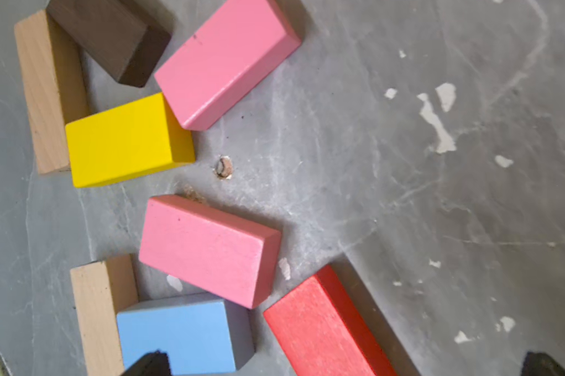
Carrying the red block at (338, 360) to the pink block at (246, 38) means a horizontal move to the left in the frame.
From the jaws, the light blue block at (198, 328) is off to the left as seen in the photo.
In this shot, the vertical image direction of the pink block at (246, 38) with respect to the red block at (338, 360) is up.
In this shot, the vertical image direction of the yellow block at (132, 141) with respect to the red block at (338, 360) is up.
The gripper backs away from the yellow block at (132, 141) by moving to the right.
